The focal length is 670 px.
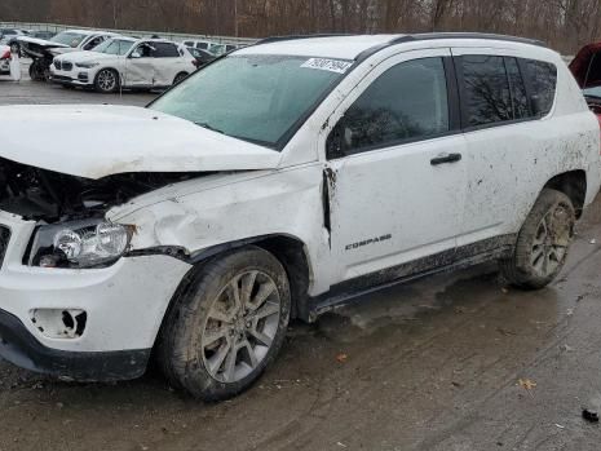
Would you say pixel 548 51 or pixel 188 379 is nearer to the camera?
pixel 188 379

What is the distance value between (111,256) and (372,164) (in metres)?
1.59

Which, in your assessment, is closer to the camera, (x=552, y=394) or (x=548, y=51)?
(x=552, y=394)

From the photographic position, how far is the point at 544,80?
5.22 meters

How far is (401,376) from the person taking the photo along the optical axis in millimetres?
3863

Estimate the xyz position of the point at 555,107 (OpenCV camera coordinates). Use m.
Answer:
(1.93, -0.89, 5.23)

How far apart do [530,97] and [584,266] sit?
190 cm

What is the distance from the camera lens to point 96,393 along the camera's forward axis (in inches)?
135

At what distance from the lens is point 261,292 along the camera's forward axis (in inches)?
136

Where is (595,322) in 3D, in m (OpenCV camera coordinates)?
(2.06, 0.68, 4.83)

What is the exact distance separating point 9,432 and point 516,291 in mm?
3837

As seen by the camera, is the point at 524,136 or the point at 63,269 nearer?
the point at 63,269

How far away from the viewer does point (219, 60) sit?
4899 millimetres

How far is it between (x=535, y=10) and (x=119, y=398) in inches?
1317

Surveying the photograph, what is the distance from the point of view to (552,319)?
4.85 metres

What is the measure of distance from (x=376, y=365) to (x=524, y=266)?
1736 mm

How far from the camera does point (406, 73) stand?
162 inches

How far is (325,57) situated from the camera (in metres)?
4.08

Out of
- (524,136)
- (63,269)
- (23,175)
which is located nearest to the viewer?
(63,269)

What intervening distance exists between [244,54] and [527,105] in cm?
209

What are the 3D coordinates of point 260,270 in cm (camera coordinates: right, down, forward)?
(-20, 23, 338)

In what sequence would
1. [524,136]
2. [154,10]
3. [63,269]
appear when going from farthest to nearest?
1. [154,10]
2. [524,136]
3. [63,269]

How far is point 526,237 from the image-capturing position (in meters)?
5.06
